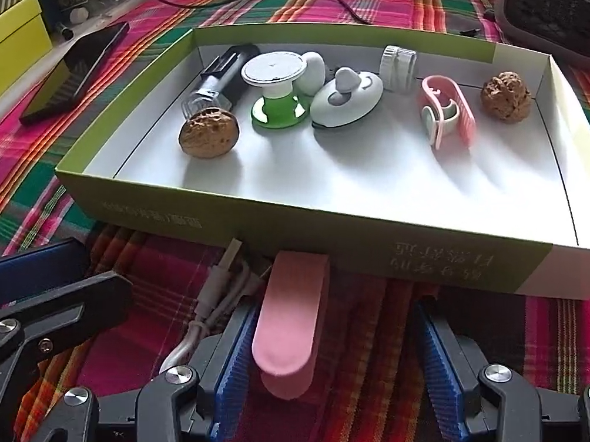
**Sliding the pink clip straight sideways in the image until it meets the white round gadget, which direction would it travel: right or left?**
left

**If a reach ended at the pink clip instead of the black phone, which way must the arm go to fix it, left or right?**
left

**If someone said the white round gadget is nearer the camera than the black phone, would they be right or wrong?**
right

**Suppose you skip the pink clip except when it is nearer the camera than the black phone. Do you skip the pink clip?**
no

**After releasing the white round gadget, which way in the camera image should the wrist move to get to the black phone, left or right?**
left

